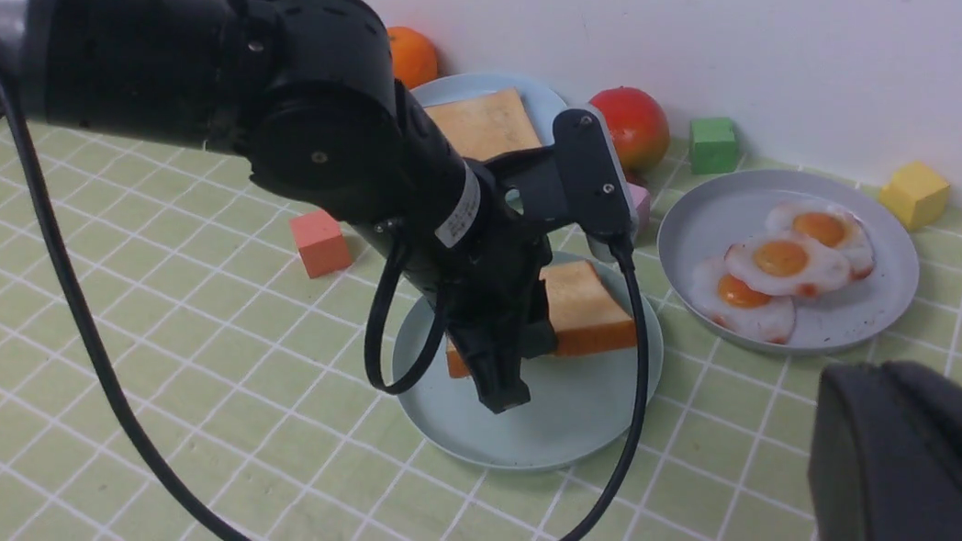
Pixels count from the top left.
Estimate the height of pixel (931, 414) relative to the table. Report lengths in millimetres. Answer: 389 mm
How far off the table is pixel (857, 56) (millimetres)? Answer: 114 mm
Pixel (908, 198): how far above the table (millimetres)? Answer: 31 mm
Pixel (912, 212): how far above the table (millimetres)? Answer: 22 mm
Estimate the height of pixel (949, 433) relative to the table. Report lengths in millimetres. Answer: 391 mm
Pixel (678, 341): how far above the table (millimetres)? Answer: 0 mm
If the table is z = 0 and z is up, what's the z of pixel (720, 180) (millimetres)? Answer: 17 mm
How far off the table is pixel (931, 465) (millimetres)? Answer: 393 mm
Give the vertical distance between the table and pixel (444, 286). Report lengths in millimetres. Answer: 169 mm
